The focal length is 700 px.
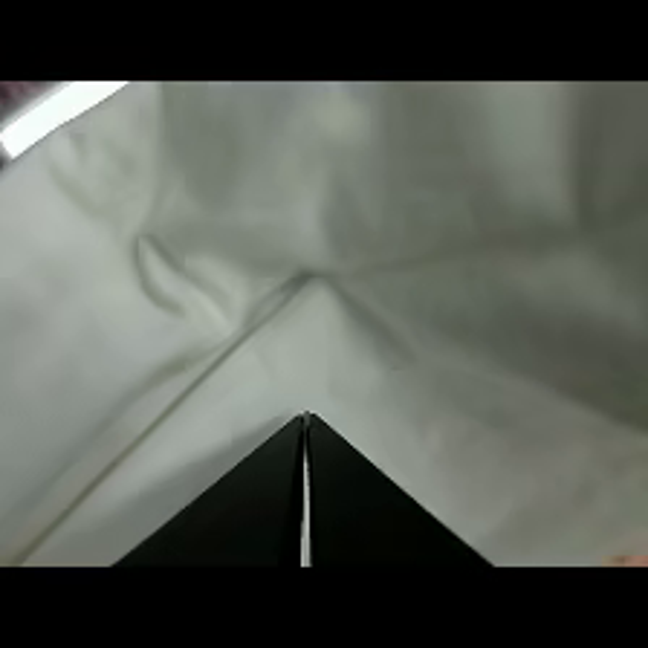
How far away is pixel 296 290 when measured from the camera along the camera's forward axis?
0.234m

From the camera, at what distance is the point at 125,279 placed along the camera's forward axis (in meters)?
0.214

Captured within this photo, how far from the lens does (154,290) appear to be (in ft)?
0.711
